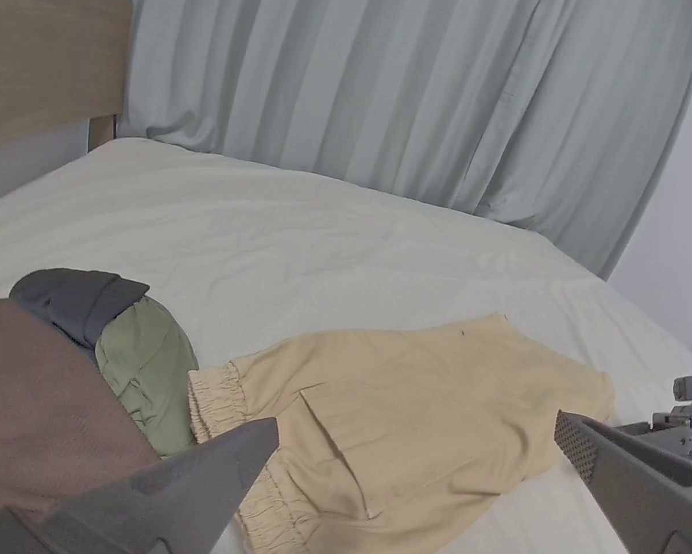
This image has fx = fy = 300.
Question: does point [157, 295] exceed 200 millimetres in distance from the camera
A: No
B: Yes
Answer: B

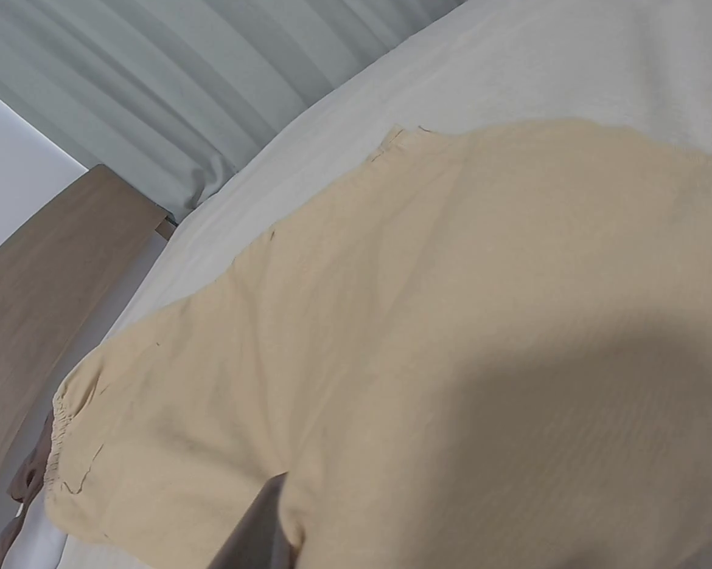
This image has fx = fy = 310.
Question: does point [211, 214] exceed 2000 millimetres in distance from the camera
A: No
B: Yes
Answer: A

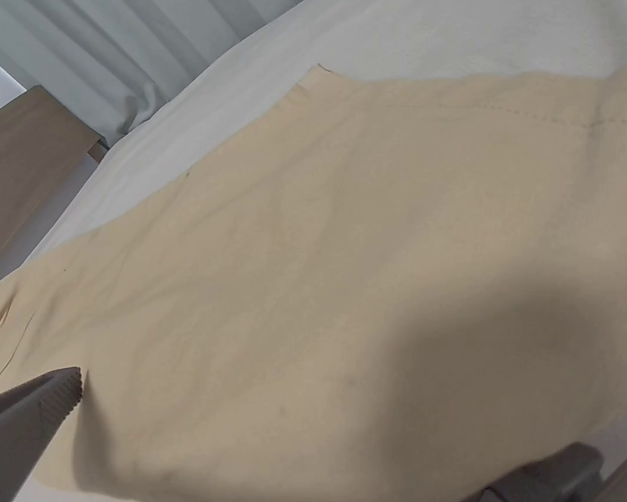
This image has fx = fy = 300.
Question: does point [41, 35] exceed 300 millimetres in distance from the camera
A: Yes
B: No
Answer: A

